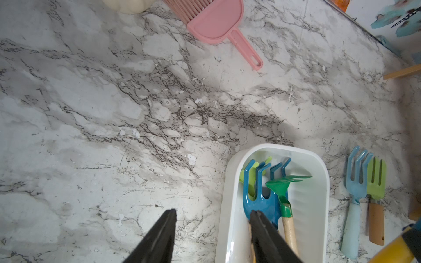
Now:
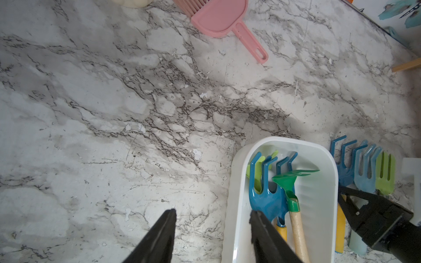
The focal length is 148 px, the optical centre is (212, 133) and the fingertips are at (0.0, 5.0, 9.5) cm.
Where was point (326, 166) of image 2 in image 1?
[318, 172]
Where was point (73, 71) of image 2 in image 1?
[67, 76]
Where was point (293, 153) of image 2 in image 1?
[287, 159]
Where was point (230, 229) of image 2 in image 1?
[224, 234]
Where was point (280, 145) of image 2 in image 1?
[274, 151]
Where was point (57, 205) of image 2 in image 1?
[49, 211]
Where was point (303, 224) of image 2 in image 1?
[295, 229]
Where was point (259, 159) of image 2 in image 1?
[253, 165]
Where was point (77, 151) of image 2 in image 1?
[70, 156]
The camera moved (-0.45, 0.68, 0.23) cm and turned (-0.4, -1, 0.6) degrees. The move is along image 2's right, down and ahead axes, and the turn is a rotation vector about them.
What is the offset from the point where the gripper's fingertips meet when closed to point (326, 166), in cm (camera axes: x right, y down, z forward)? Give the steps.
Same point in image 1: (318, 172)
Lens distortion: small
Corrected for the turn = (318, 172) rotated by (0.4, 1, -0.6) degrees = (322, 170)
Disparity in x = 322 - 326 = -4 px, too small to triangulate
Depth by eye: about 23.9 cm
Right of the camera: about 18.5 cm
Down from the camera: about 5.0 cm
From the fingertips = (right, down, depth) - fingertips = (18.5, 5.0, 23.9) - (0.0, 5.0, 9.5) = (18.5, 0.0, 14.4) cm
Between the fingers? no
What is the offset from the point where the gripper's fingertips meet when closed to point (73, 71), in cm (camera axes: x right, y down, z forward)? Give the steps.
Same point in image 1: (67, 76)
Lens distortion: small
Corrected for the turn = (67, 76) rotated by (0.4, 1, -0.6) degrees = (71, 77)
Disparity in y = 77 - 71 = 6 px, too small to triangulate
Depth by eye: about 19.3 cm
Right of the camera: about -18.2 cm
Down from the camera: about -7.6 cm
From the fingertips = (right, down, depth) - fingertips = (-18.2, -7.6, 19.3) - (0.0, 5.0, 9.5) = (-18.2, -12.6, 9.8) cm
Between the fingers? no
